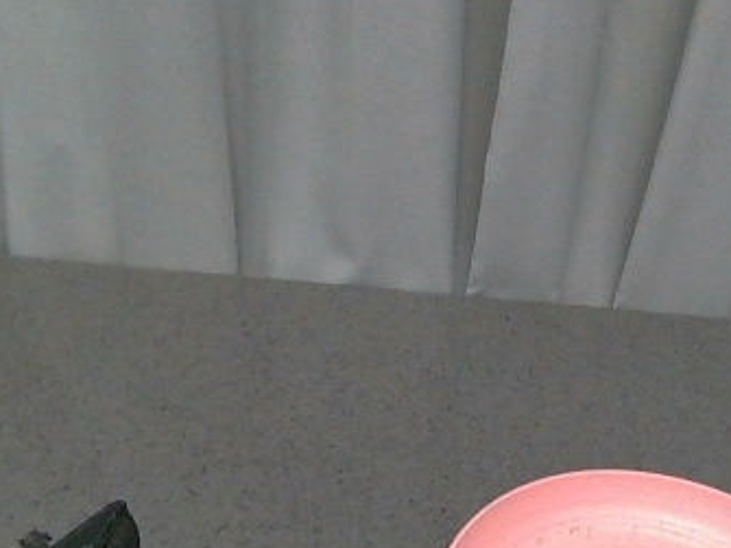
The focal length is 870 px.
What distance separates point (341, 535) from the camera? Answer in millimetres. Around 487 mm.
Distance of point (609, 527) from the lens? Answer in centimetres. Estimated at 48.0 cm.
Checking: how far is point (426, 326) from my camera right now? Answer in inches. Roughly 27.6 in from the viewpoint.
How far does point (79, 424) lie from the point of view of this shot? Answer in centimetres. Around 57.8 cm.
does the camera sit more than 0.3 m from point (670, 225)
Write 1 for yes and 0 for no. 1
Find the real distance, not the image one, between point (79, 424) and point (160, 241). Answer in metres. About 0.231 m.
